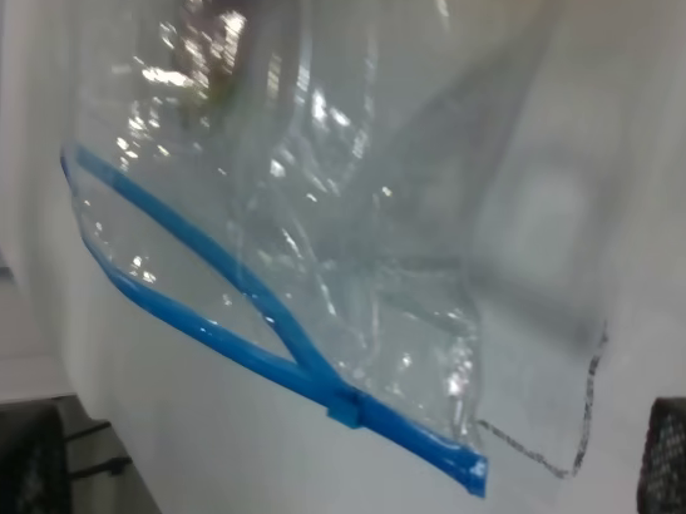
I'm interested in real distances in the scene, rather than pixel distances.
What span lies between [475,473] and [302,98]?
0.160m

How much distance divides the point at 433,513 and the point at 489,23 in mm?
154

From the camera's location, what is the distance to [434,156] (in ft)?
0.798

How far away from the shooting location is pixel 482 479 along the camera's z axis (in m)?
0.227

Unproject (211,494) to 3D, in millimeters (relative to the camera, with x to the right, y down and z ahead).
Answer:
(-68, 123, 397)

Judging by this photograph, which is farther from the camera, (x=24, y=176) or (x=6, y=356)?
(x=6, y=356)

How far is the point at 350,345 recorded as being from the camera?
284 millimetres

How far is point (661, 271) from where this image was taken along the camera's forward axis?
0.588 feet

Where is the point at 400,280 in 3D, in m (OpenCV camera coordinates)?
(0.020, 0.008, 0.259)

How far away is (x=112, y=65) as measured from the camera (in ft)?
1.645

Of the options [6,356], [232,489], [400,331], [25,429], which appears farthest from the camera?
[6,356]

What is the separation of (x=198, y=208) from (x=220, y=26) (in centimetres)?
8.8

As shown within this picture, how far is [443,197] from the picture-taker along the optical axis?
24.1 centimetres

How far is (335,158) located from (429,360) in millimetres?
87

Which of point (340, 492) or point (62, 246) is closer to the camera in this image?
point (340, 492)

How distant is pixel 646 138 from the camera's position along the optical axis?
7.15 inches

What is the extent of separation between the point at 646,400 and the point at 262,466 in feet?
0.678

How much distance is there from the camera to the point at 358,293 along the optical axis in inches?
10.99

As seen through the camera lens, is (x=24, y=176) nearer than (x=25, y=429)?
No

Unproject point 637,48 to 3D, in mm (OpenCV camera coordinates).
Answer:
(70, -49, 183)

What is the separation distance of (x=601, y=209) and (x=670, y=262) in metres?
0.023

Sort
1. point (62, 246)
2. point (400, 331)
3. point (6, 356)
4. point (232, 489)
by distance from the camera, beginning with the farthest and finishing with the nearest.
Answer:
point (6, 356) → point (62, 246) → point (232, 489) → point (400, 331)

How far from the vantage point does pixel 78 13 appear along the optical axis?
0.559 m
